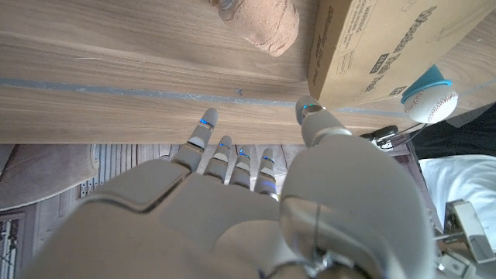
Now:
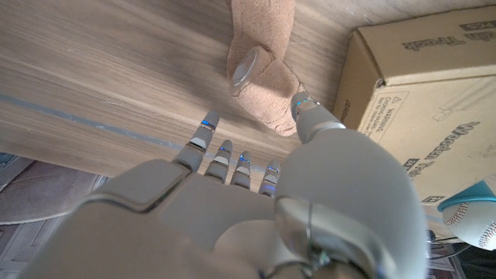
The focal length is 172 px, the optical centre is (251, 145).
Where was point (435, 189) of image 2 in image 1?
[400, 80]
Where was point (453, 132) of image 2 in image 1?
[416, 20]
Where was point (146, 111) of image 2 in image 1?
[128, 60]
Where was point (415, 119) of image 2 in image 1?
[387, 14]
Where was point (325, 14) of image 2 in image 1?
out of view
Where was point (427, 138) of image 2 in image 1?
[396, 31]
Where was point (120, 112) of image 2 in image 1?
[100, 68]
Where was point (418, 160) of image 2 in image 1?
[388, 54]
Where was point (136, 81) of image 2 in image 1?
[110, 26]
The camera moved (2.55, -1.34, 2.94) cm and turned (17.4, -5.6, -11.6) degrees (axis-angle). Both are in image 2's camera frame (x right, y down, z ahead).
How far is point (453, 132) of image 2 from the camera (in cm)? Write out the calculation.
Same point in image 1: (416, 20)
Lens distortion: small, but non-square pixels can throw off triangulation
Depth by eye ≈ 13.0 cm
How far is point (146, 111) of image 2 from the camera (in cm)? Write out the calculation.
Same point in image 1: (128, 60)
Lens distortion: small, but non-square pixels can throw off triangulation
Depth by eye ≈ 25.2 cm
